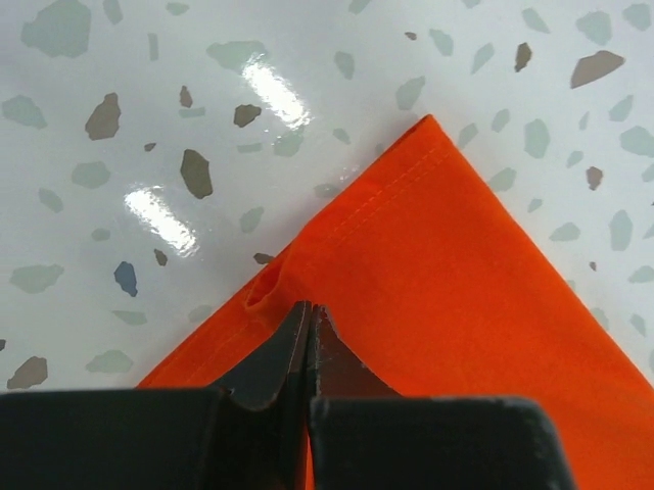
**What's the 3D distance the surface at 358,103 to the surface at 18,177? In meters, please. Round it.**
0.15 m

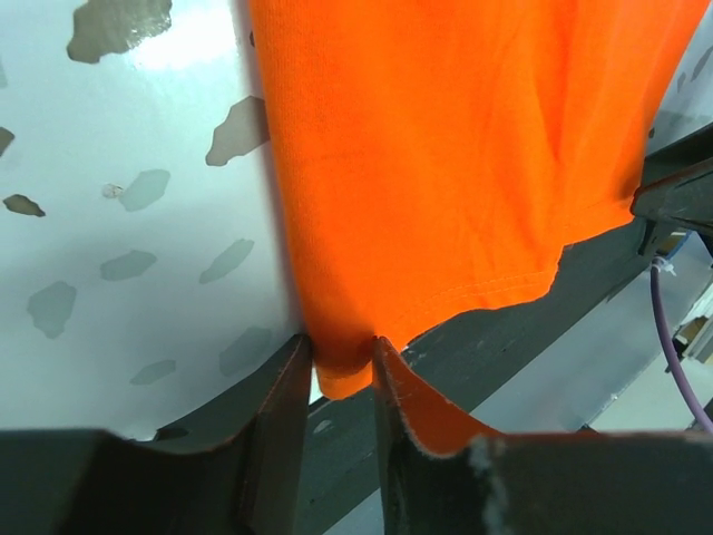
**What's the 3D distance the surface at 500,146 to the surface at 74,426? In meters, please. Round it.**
0.15 m

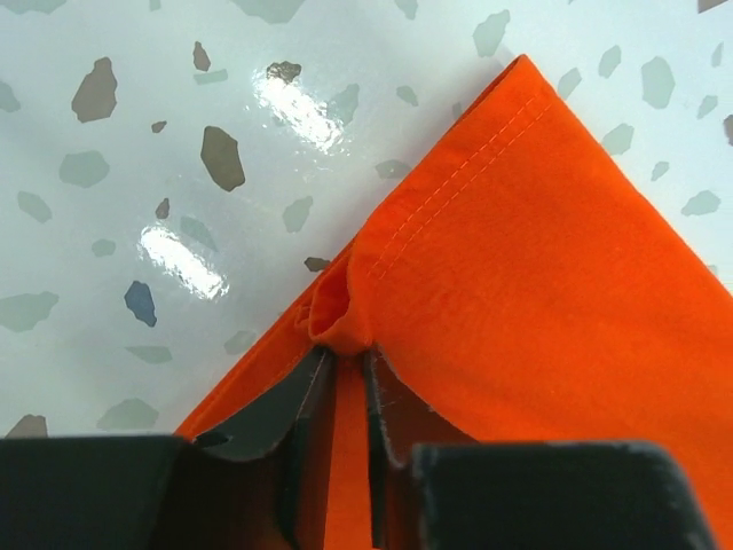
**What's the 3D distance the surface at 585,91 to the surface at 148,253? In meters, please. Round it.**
0.16 m

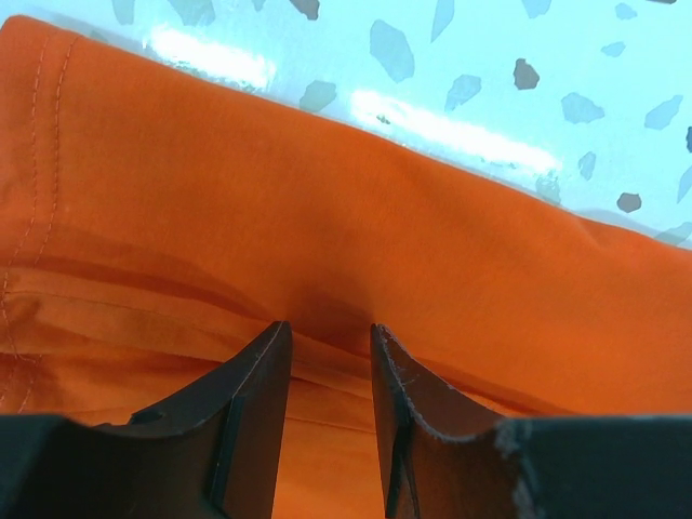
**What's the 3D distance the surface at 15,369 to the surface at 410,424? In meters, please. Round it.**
0.14 m

